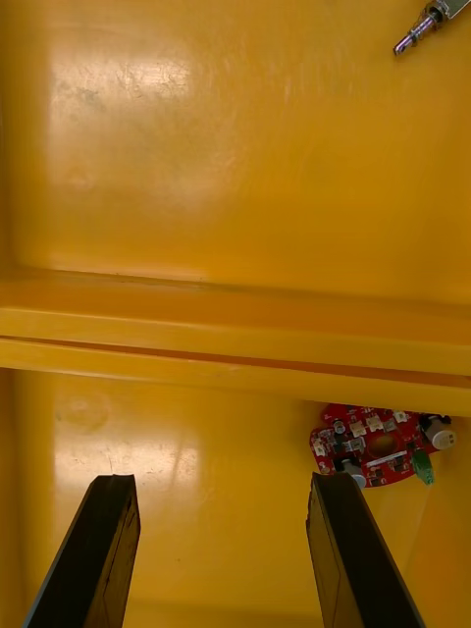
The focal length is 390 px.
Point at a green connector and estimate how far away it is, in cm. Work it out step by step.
Position in the image: (421, 461)
Edge pixels: (417, 452), (428, 484)
Size in pixels = √((428 - 417)² + (484 - 452)²) = 34 px
True size ≈ 2.1 cm
Depth = focal length · true size / size in pixels = 390 · 2.1 / 34 = 24.1 cm
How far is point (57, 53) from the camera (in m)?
0.209
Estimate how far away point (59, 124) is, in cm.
21.9
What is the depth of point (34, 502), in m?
0.292
